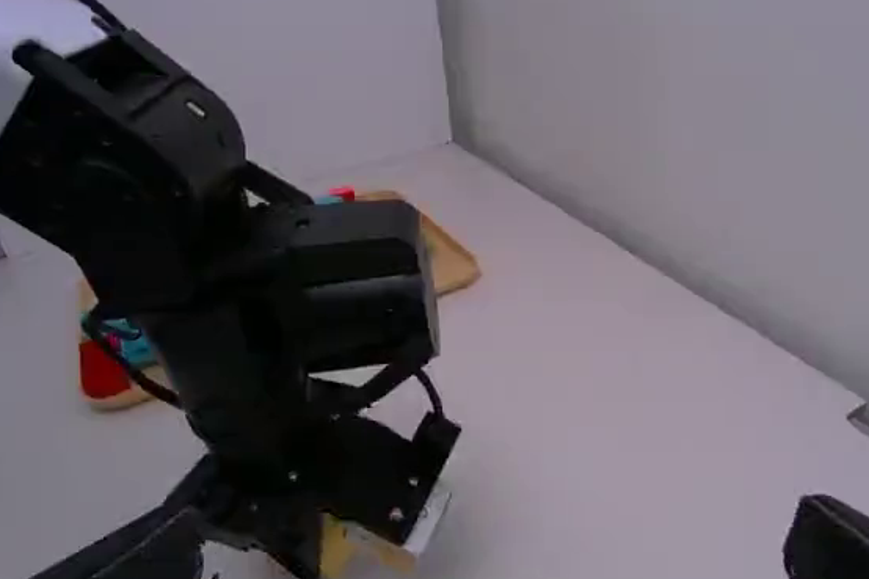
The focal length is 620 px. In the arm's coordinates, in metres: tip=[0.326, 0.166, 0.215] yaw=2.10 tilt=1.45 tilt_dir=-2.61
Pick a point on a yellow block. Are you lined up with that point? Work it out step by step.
Yellow block: at (334, 548)
Spot straight below the gripper: below the image
Error right in the image ≈ -0.112 m
Error up in the image ≈ 0.170 m
Image right, in the arm's axes = (cos(yaw), sin(yaw)) = (cos(2.10), sin(2.10)) = (-0.505, 0.863)
Image up, in the arm's axes = (-sin(yaw), cos(yaw)) = (-0.863, -0.505)
Move = error right × image right + error up × image up = -0.112 × (-0.505, 0.863) + 0.170 × (-0.863, -0.505) = (-0.090, -0.183) m
New position = tip + move = (0.326, 0.166) + (-0.090, -0.183) = (0.236, -0.017) m
Distance to move = √((-0.090)² + (-0.183)²) = 0.204 m
Lined up (within 0.02 m)? 0.204 ≥ 0.02, so no
